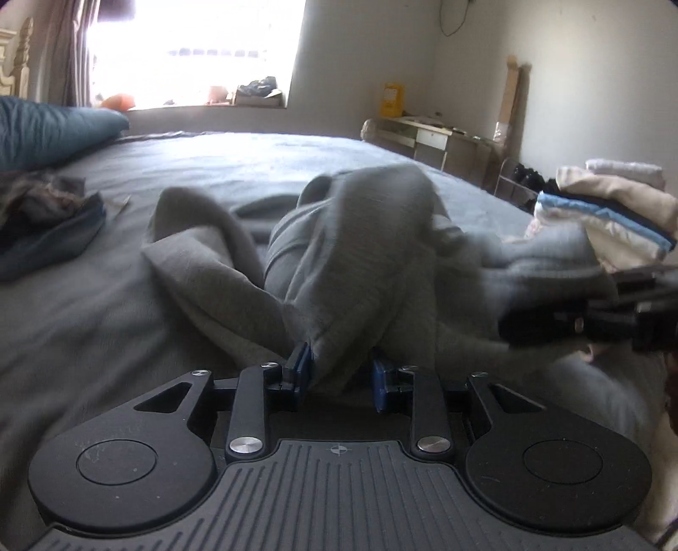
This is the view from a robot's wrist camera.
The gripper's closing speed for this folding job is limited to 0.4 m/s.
Find the distance between pixel column 193, row 274 and pixel column 117, row 108. Measure in mm. Roughly is fine. -> It comes to 2166 millimetres.
checking depth order, the bed at column 254, row 170 or pixel column 398, row 304 nearer the camera? -> Pixel column 398, row 304 is nearer the lens.
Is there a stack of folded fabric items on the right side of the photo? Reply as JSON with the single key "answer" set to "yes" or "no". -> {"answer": "yes"}
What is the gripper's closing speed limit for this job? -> The gripper's closing speed limit is 0.4 m/s.
Compare the depth of pixel column 590, row 110 and pixel column 117, row 108; which is closer to the camera? -> Pixel column 590, row 110, it seems.
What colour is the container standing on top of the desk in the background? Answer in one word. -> Yellow
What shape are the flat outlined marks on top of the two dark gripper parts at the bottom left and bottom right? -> The outlined marks are round.
